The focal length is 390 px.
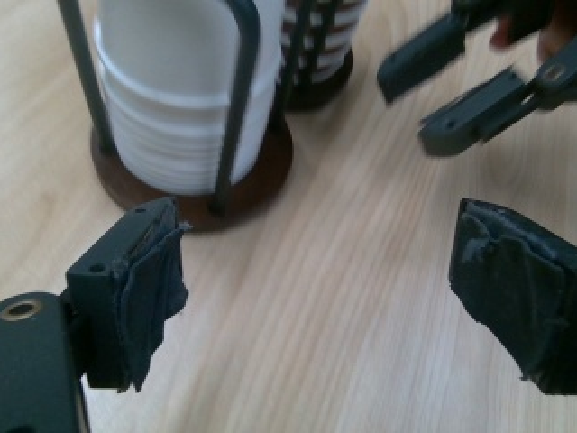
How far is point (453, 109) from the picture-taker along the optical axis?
14.9cm

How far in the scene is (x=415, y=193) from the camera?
24.1 centimetres

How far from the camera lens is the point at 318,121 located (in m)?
0.25

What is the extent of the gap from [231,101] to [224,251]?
0.09m

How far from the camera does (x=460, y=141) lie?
0.508ft

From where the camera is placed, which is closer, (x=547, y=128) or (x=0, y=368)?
(x=0, y=368)

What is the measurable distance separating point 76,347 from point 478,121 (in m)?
0.15

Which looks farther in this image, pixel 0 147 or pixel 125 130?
pixel 0 147

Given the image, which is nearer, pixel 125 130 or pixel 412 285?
pixel 125 130

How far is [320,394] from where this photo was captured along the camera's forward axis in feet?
0.56

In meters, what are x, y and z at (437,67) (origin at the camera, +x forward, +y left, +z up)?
(0.176, -0.066, 0.067)

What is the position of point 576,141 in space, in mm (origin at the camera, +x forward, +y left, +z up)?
(302, -219, 57)

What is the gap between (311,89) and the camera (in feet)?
0.80

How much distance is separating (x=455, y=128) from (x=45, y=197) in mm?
187

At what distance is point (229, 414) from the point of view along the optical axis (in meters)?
0.16

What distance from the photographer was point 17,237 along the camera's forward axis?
174 mm

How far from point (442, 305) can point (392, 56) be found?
0.13m

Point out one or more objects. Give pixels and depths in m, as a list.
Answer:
- rack [244, 82]: 0.119 m
- table [329, 325]: 0.187 m
